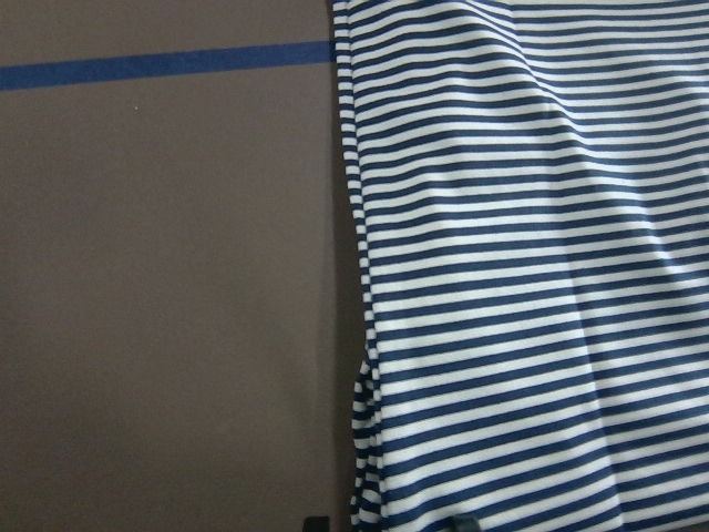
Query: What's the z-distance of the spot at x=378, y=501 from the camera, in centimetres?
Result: about 16.6 centimetres
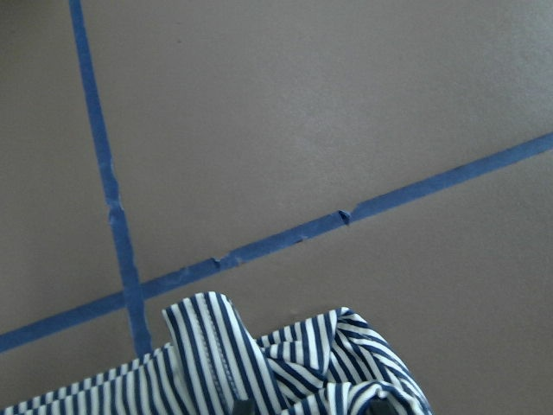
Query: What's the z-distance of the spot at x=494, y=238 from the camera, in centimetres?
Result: about 22.1 centimetres
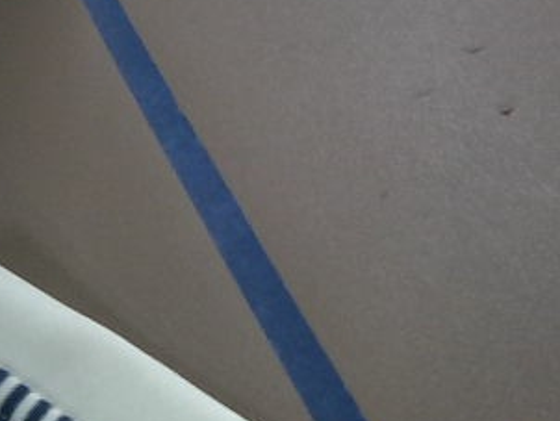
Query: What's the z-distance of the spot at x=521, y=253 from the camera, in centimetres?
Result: about 19.5 centimetres
